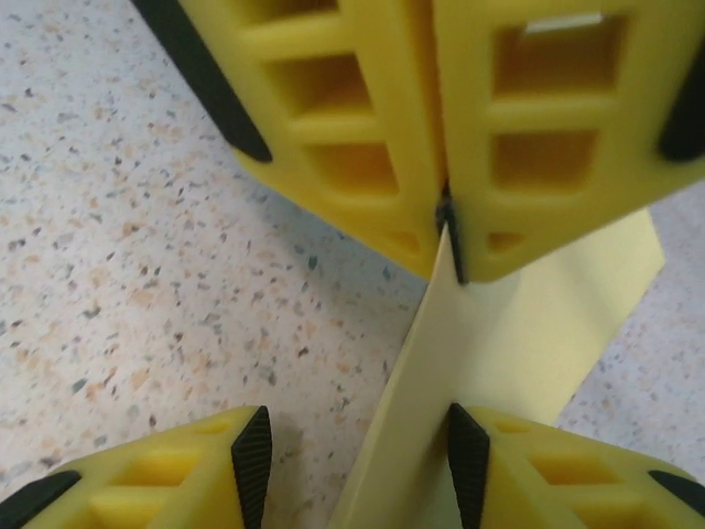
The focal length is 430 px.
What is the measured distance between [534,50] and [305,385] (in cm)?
9.5

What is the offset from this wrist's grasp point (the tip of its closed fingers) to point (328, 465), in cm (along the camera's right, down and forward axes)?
(-0.8, 1.5, 1.5)

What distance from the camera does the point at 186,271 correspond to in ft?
0.38

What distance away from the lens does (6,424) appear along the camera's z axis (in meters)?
0.09

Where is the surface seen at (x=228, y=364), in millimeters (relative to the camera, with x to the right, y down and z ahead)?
(-32, 24, 109)

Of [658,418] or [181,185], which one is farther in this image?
[658,418]

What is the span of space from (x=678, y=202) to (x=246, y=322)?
0.984 feet

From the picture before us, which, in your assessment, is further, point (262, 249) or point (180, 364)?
point (262, 249)

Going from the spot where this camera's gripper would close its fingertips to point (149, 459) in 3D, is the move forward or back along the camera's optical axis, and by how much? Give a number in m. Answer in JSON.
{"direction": "back", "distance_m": 0.023}

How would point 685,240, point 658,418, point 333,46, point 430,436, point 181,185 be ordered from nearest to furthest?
point 333,46, point 430,436, point 181,185, point 658,418, point 685,240

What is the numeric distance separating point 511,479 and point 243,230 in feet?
0.32

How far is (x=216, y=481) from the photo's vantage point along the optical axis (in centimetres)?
6.3

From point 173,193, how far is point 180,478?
0.08m

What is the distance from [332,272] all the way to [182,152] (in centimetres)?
6.0

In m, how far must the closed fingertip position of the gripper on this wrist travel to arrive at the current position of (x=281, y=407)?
0.03

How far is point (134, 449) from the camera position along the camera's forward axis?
0.07 metres

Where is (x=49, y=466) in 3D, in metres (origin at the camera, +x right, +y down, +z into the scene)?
(-0.061, 0.039, 0.085)

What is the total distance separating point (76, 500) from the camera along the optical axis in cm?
5.7

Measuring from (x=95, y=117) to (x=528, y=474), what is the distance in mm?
143

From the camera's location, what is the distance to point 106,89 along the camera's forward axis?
0.438ft

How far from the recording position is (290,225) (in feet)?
0.46

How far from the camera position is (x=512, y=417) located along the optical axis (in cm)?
8.2

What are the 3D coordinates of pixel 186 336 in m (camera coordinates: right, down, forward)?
(-0.042, 0.017, 0.108)

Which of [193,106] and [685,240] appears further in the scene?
[685,240]

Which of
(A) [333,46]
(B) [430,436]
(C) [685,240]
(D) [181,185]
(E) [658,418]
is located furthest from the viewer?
(C) [685,240]

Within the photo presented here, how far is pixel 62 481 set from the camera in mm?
62

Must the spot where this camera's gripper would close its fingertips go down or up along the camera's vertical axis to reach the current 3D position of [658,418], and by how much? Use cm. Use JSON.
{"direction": "down", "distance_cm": 2.5}
